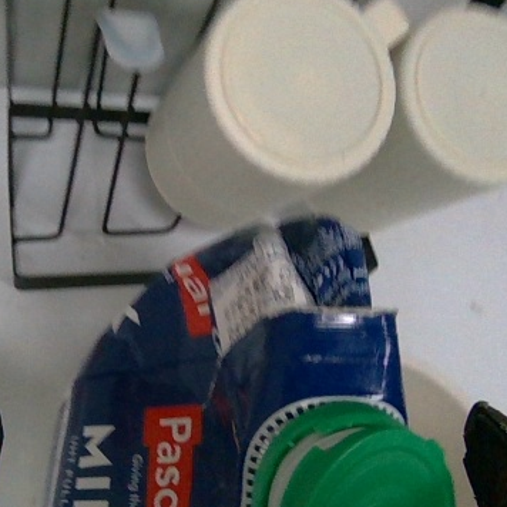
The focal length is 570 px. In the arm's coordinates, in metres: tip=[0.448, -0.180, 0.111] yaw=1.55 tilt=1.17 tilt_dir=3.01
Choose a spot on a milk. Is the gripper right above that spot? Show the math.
Milk: pixel (144, 493)
Where the gripper would land: (221, 406)
Error right in the image ≈ -0.002 m
Error up in the image ≈ -0.001 m
Image right, in the arm's axes = (cos(yaw), sin(yaw)) = (cos(1.55), sin(1.55)) = (0.021, 1.000)
Image up, in the arm's axes = (-sin(yaw), cos(yaw)) = (-1.000, 0.021)
Move = error right × image right + error up × image up = -0.002 × (0.021, 1.000) + (-0.001) × (-1.000, 0.021) = (0.001, -0.002) m
Goal = tip + move = (0.448, -0.180) + (0.001, -0.002) = (0.449, -0.182) m
Length of the move = √(0.001² + (-0.002)²) = 0.002 m
Lined up (within 0.02 m)? 0.002 < 0.02, so yes
